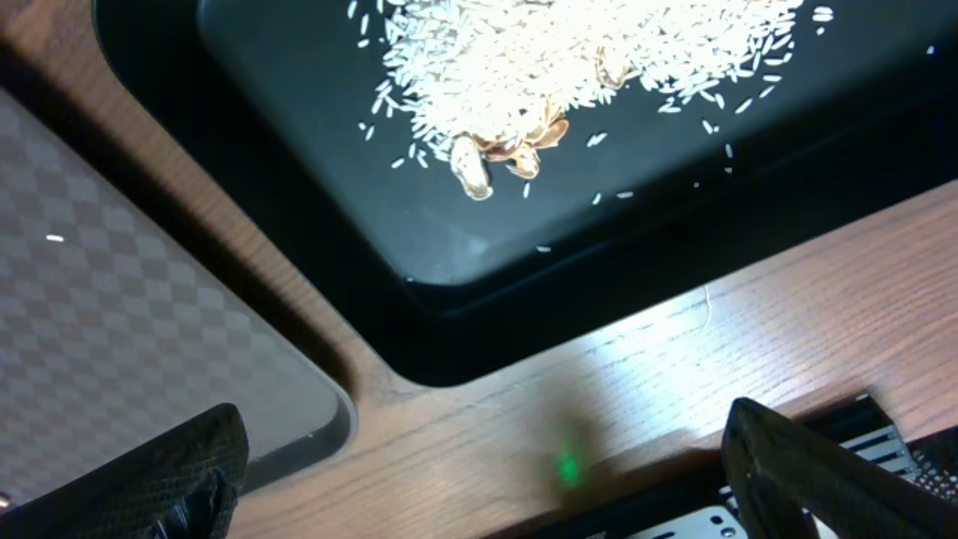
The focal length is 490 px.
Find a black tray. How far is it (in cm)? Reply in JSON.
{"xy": [448, 285], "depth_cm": 23.5}
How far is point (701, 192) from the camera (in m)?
0.205
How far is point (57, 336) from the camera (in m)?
0.255
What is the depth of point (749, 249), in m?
0.179
